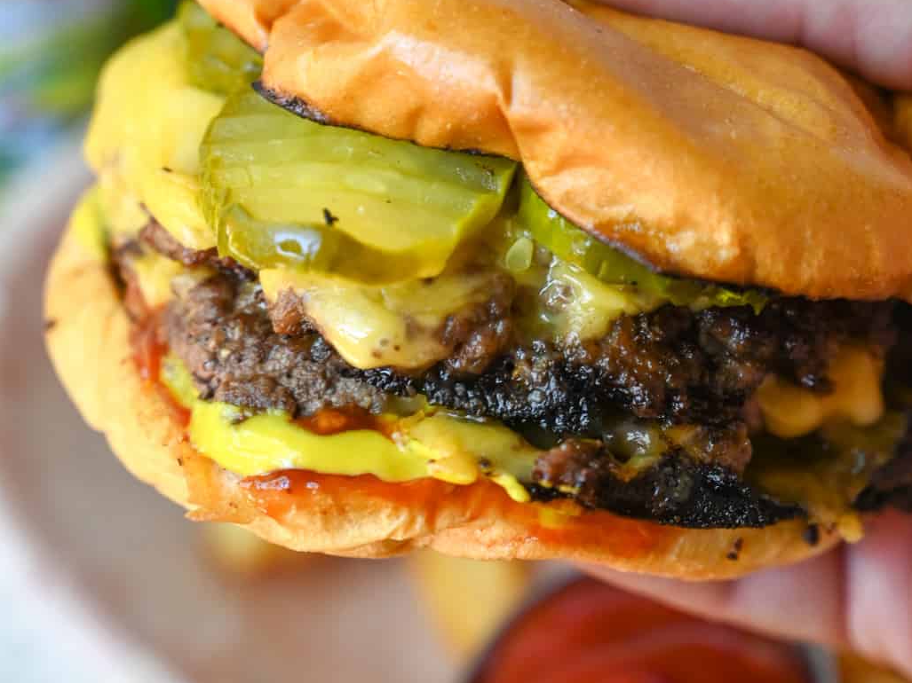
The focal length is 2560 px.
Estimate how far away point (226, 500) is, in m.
0.309
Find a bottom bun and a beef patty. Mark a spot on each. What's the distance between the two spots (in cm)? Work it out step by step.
Bottom bun: pixel (361, 497), depth ≈ 30.7 cm
Beef patty: pixel (566, 386), depth ≈ 30.8 cm
Difference across the image ≈ 2.8 cm
Depth difference = 30.8 - 30.7 = 0.1 cm
Distance = sqrt(difference across the image^2 + depth difference^2) = sqrt(2.8^2 + 0.1^2) = 2.8 cm
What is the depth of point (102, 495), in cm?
49.1
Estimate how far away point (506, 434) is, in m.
0.309
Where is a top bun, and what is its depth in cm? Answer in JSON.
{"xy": [558, 70], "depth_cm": 29.2}
